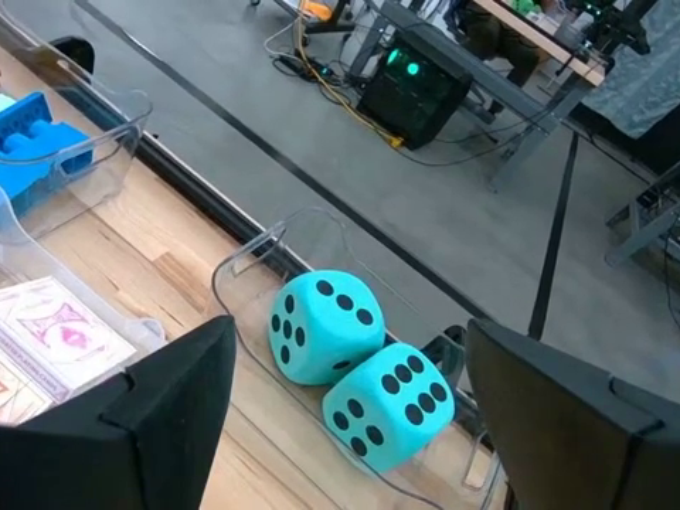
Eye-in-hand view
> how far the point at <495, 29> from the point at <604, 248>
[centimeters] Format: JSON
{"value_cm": 164}
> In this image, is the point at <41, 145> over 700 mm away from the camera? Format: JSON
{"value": false}
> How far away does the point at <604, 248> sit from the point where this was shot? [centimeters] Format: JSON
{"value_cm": 327}
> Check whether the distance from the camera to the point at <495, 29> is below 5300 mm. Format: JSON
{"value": true}
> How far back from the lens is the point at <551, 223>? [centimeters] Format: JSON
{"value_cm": 317}
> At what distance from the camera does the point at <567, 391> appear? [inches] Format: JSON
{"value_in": 3}
